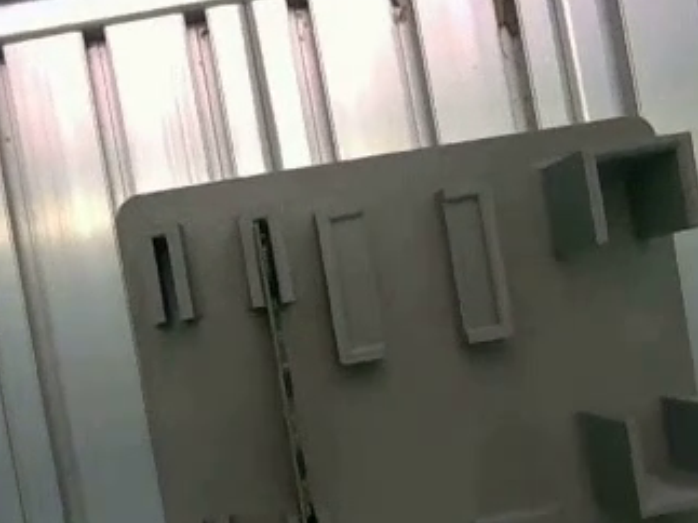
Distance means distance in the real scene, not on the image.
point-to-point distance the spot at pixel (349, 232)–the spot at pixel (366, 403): 6.4 cm.
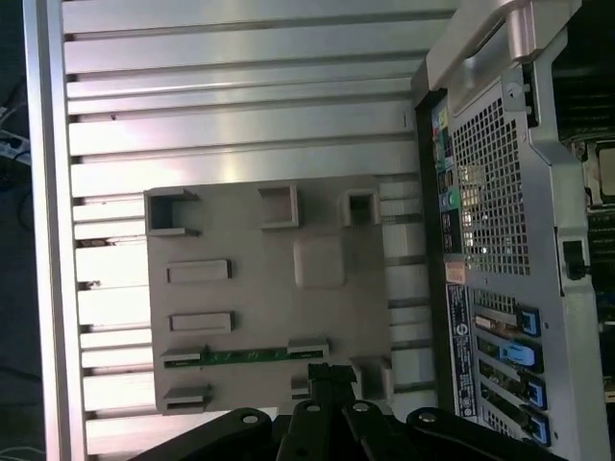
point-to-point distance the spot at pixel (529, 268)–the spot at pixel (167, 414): 30.4 cm.
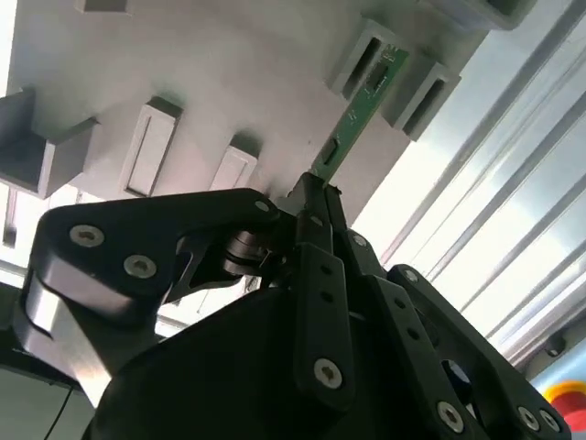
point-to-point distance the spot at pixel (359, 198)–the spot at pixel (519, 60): 11.1 cm.
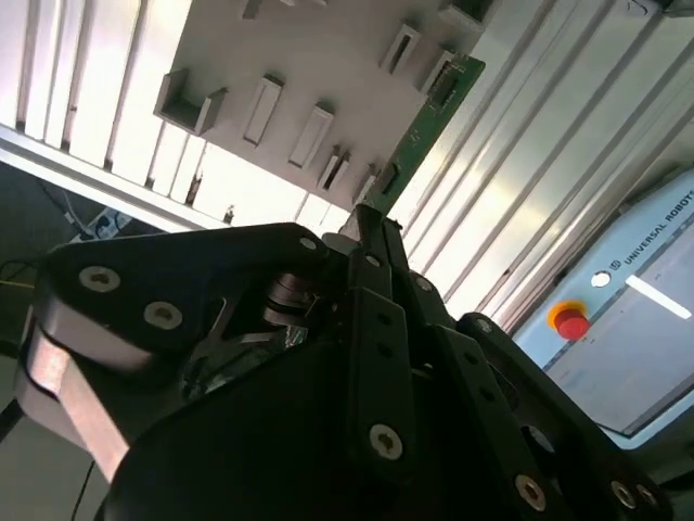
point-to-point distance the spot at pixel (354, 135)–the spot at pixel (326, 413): 32.4 cm.
